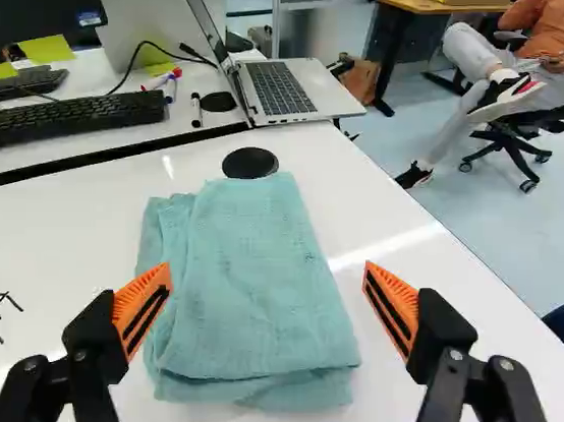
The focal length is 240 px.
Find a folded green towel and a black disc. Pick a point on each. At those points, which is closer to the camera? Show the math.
Folded green towel: pixel (257, 276), depth ≈ 25.2 cm
Black disc: pixel (249, 163), depth ≈ 39.2 cm
Compare the depths: 25.2 < 39.2
Answer: folded green towel
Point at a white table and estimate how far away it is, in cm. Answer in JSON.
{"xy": [41, 227], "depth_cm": 31.1}
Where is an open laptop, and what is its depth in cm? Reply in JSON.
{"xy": [287, 89], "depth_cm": 52.8}
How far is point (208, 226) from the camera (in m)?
0.292
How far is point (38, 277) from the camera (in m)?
0.266
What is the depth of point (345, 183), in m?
0.361
